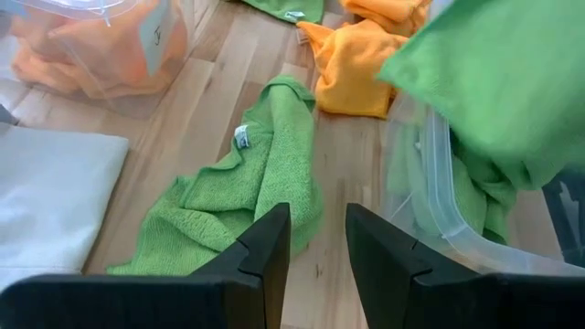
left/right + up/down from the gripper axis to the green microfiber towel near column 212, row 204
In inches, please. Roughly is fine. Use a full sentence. In the end effector's frame, pointing the fingers straight at the green microfiber towel near column 212, row 204 calls for a shift of 3 inches left and 3 inches down.
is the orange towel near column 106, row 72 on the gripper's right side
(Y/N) N
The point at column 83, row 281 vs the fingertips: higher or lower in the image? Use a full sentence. The point at column 83, row 281 is lower in the image.
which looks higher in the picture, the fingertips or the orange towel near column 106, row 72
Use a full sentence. The orange towel near column 106, row 72 is higher in the picture.
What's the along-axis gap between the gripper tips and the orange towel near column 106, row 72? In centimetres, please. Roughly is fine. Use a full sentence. Looking down the gripper's axis, the fingertips are behind the orange towel near column 106, row 72 by 20 centimetres.
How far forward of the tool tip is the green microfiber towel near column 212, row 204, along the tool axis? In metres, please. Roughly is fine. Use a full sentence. For the fingertips to be even with the green microfiber towel near column 212, row 204, the arm must advance 0.15 metres.
